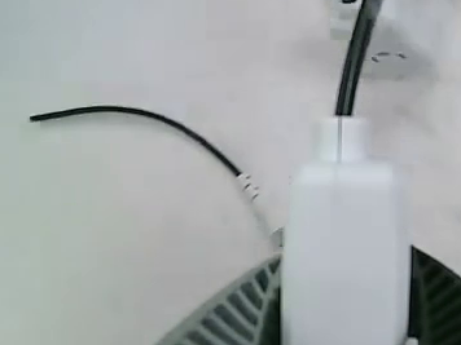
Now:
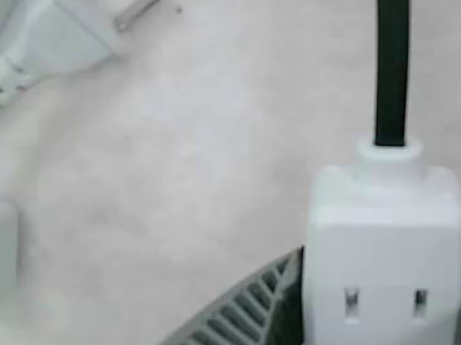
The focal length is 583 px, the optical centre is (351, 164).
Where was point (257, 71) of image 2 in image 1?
out of view
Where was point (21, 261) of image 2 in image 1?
hidden
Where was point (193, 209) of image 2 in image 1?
out of view
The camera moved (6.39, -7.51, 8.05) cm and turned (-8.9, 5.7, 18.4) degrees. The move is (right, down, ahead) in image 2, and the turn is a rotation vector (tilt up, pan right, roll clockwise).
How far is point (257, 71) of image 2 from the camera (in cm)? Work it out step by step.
In image 1: out of view, so can't triangulate
Depth by eye ≈ 15.4 cm
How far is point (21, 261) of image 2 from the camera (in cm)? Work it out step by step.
In image 1: hidden, so can't triangulate
Depth by eye ≈ 17.7 cm
